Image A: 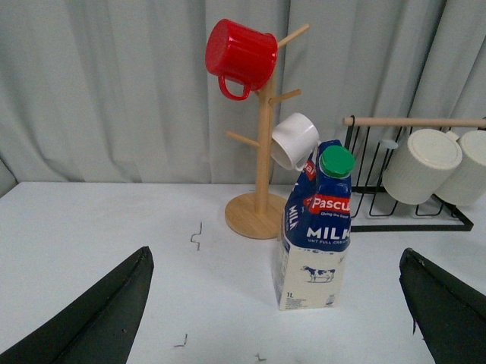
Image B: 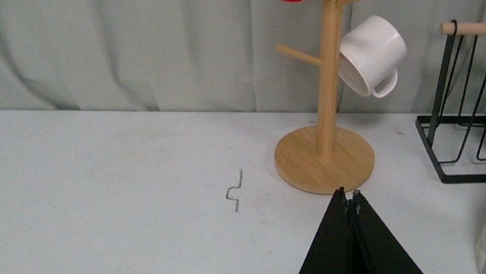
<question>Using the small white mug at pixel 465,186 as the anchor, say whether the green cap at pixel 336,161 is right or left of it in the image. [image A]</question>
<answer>left</answer>
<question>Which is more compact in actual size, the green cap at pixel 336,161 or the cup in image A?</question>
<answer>the green cap</answer>
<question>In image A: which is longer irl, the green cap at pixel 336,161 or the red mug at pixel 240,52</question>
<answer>the red mug</answer>
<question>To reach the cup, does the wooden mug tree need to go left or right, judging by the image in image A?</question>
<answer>right</answer>
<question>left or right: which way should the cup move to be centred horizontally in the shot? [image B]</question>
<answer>left</answer>
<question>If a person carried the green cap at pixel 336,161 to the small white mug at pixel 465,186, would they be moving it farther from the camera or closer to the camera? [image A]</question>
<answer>farther</answer>
